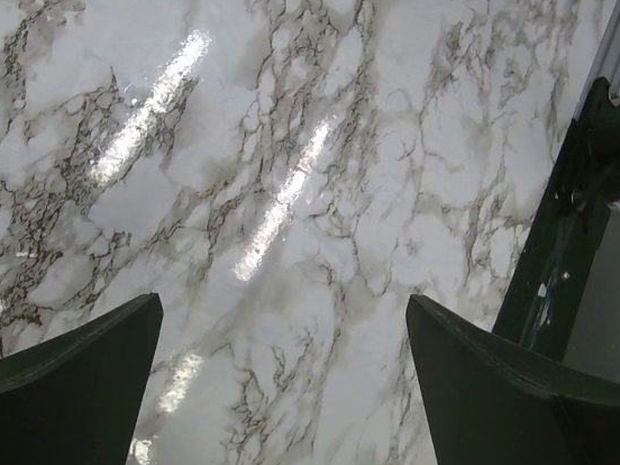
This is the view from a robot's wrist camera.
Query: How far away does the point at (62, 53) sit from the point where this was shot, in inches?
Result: Roughly 10.9 inches from the viewpoint.
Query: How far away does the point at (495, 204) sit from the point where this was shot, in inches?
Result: Roughly 18.9 inches from the viewpoint.
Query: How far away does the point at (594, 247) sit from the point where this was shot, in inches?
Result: Roughly 22.5 inches from the viewpoint.
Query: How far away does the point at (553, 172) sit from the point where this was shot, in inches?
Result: Roughly 21.3 inches from the viewpoint.
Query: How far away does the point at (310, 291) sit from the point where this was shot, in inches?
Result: Roughly 13.9 inches from the viewpoint.
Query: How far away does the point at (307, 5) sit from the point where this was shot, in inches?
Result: Roughly 14.8 inches from the viewpoint.
